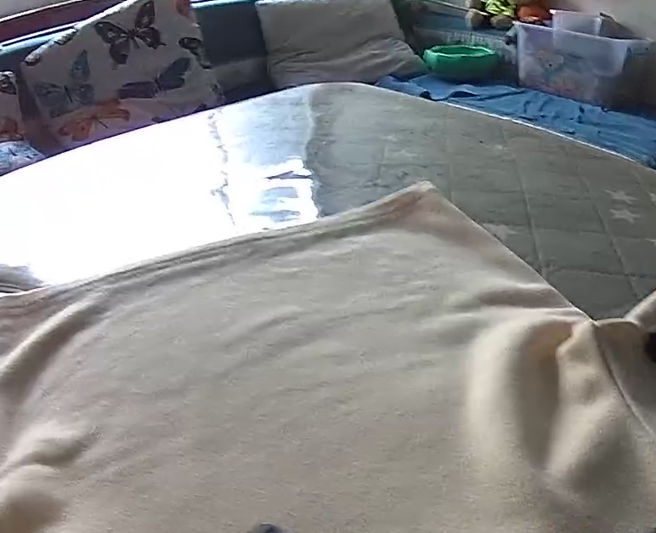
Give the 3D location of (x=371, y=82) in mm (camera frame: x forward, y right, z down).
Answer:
(2208, 134, -663)

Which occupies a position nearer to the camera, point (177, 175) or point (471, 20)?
point (177, 175)

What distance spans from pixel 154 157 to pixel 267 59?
72.03 inches

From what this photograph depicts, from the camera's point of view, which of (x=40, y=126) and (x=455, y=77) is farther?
(x=455, y=77)

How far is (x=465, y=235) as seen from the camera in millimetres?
347

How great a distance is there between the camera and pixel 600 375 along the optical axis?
0.228 metres

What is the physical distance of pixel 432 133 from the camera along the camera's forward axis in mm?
575

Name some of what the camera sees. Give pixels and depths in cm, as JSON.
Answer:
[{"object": "cream shirt", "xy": [309, 396], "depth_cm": 24.3}]

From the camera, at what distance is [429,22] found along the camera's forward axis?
2.509 m

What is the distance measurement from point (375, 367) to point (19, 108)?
188.4cm

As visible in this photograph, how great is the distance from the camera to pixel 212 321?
11.67 inches

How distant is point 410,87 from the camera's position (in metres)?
2.064

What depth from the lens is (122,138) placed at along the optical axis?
24.99 inches

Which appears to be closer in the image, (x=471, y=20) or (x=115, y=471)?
(x=115, y=471)

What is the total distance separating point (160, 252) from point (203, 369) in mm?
137

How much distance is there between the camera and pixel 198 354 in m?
0.274

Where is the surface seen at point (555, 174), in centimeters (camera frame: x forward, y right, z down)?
(47.4, 17.6, -7.7)

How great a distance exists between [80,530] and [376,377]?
0.130 m
